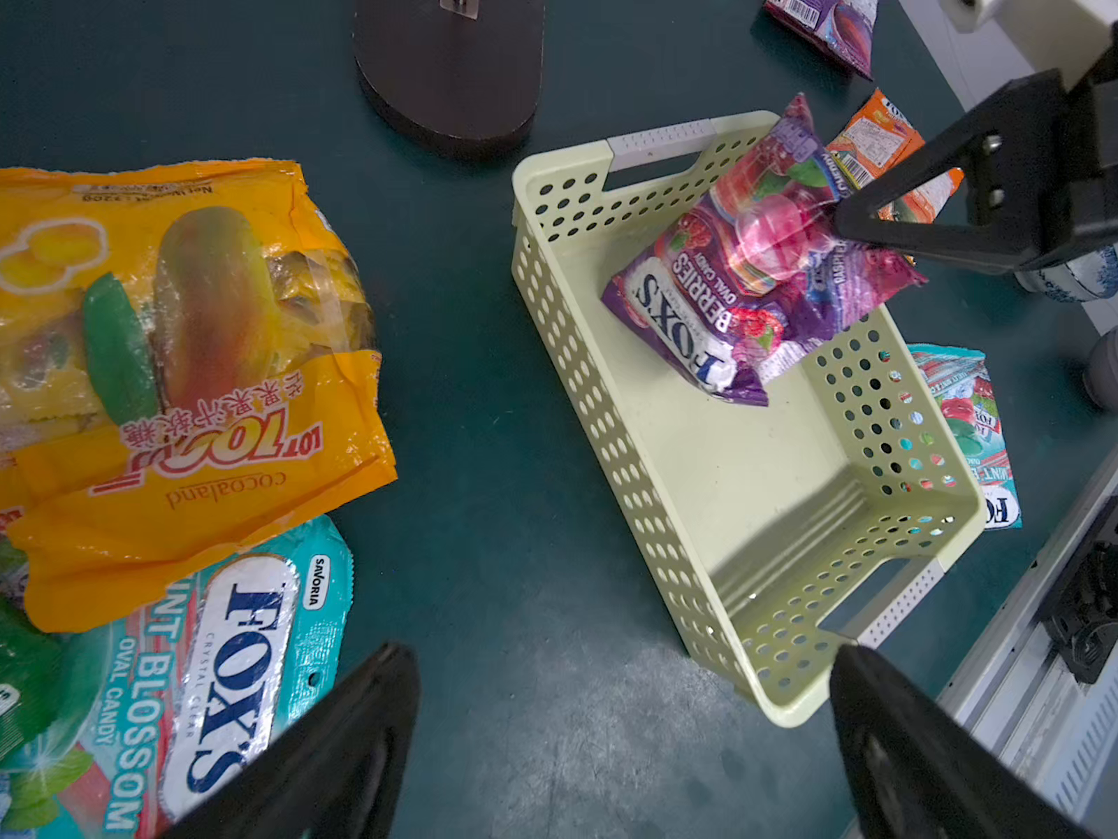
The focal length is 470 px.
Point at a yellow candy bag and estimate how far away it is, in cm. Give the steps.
Location: (174, 362)
Edges: (166, 166), (182, 576)
Size in pixels = √((182 - 166)² + (576 - 166)²) = 410 px
Actual size ≈ 16.9 cm
Depth = focal length · actual size / size in pixels = 470 · 16.9 / 410 = 19.4 cm
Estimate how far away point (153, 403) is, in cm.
19.3
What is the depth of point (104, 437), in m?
0.19
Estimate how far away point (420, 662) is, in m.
0.24
